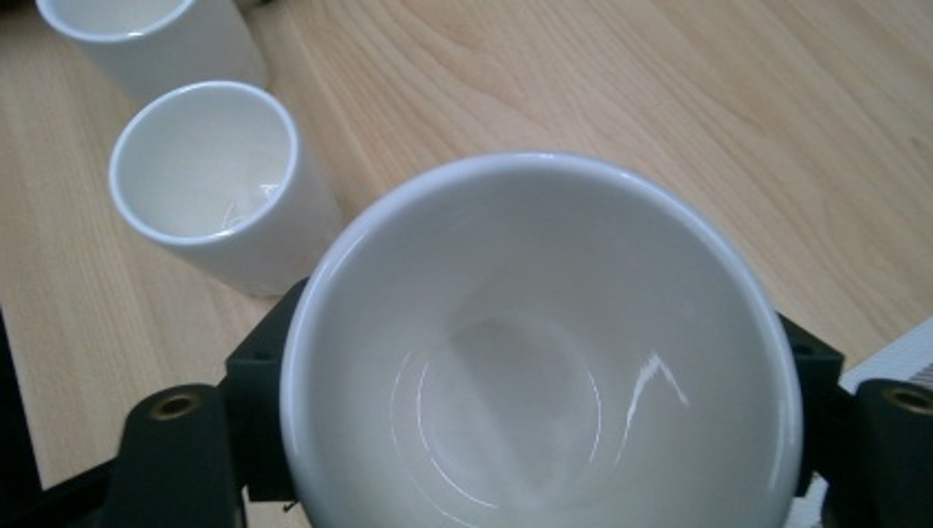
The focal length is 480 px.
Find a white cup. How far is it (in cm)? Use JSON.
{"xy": [218, 185], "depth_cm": 19.5}
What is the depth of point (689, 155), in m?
0.234
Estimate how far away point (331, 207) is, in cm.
19.6
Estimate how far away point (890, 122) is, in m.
0.241
